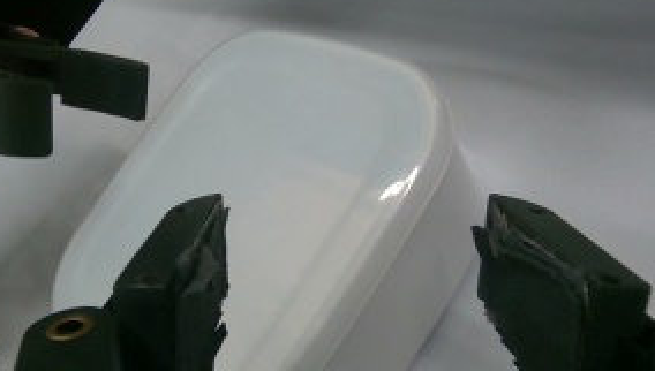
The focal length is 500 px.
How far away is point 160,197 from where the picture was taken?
0.542ft

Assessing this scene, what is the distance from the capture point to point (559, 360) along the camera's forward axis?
7.5 cm

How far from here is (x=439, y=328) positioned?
16.5 cm

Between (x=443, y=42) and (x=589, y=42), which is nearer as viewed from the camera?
(x=589, y=42)

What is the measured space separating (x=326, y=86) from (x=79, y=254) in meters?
0.10

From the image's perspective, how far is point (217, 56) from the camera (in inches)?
7.25

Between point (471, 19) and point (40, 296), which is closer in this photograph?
point (471, 19)

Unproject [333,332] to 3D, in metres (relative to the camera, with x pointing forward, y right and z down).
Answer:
(0.116, 0.001, 0.035)

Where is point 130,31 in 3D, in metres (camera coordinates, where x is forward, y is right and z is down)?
(0.386, -0.152, -0.119)

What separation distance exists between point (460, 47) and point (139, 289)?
184mm

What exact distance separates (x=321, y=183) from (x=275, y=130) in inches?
1.12

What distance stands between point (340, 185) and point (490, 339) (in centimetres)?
7.3

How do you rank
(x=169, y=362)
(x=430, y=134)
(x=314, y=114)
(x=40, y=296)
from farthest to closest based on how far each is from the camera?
1. (x=40, y=296)
2. (x=314, y=114)
3. (x=430, y=134)
4. (x=169, y=362)

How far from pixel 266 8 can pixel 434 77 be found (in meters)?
0.14

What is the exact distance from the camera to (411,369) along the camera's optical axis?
16.3 cm

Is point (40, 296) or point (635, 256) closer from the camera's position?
point (635, 256)

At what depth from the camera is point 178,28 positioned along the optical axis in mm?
348

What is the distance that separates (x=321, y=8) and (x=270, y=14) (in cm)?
3.7

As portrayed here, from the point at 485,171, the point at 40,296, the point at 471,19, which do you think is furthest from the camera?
the point at 40,296

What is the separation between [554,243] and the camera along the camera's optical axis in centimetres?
7.9

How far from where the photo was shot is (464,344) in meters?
0.16

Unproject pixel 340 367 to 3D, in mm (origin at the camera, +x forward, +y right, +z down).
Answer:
(133, 3, 49)

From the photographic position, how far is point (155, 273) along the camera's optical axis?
0.07 m
